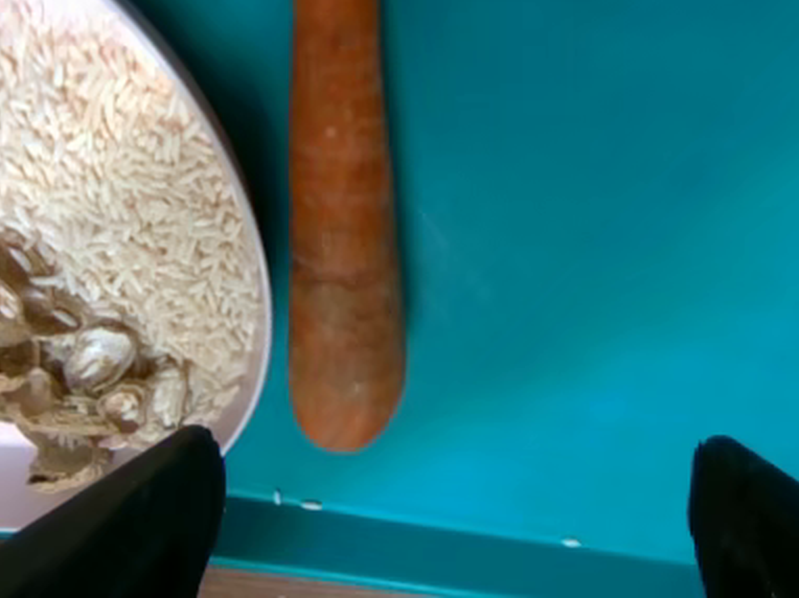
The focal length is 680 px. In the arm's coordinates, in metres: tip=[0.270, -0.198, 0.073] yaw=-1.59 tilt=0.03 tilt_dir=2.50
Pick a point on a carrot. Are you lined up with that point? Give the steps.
Carrot: at (346, 323)
Going straight down, the gripper lands at: (462, 216)
Gap right in the image ~ -0.025 m
Gap up in the image ~ -0.015 m
Image right, in the arm's axes = (cos(yaw), sin(yaw)) = (cos(-1.59), sin(-1.59)) = (-0.019, -1.000)
Image up, in the arm's axes = (-sin(yaw), cos(yaw)) = (1.000, -0.019)
Move = gap right * image right + gap up * image up = -0.025 * (-0.019, -1.000) + (-0.015) * (1.000, -0.019) = (-0.015, 0.025) m
Goal = tip + move = (0.270, -0.198) + (-0.015, 0.025) = (0.255, -0.173) m
Length of the move = sqrt((-0.015)**2 + 0.025**2) = 0.029 m
Lined up (within 0.02 m)? 0.029 >= 0.02, so no
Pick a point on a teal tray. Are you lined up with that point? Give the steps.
Teal tray: at (756, 78)
Going straight down, the gripper lands at: (462, 216)
Gap right in the image ~ 0.063 m
Gap up in the image ~ 0.035 m
Image right, in the arm's axes = (cos(yaw), sin(yaw)) = (cos(-1.59), sin(-1.59)) = (-0.019, -1.000)
Image up, in the arm's axes = (-sin(yaw), cos(yaw)) = (1.000, -0.019)
Move = gap right * image right + gap up * image up = 0.063 * (-0.019, -1.000) + 0.035 * (1.000, -0.019) = (0.034, -0.064) m
Goal = tip + move = (0.270, -0.198) + (0.034, -0.064) = (0.304, -0.262) m
Length of the move = sqrt(0.034**2 + (-0.064)**2) = 0.072 m
Lined up (within 0.02 m)? 0.072 >= 0.02, so no
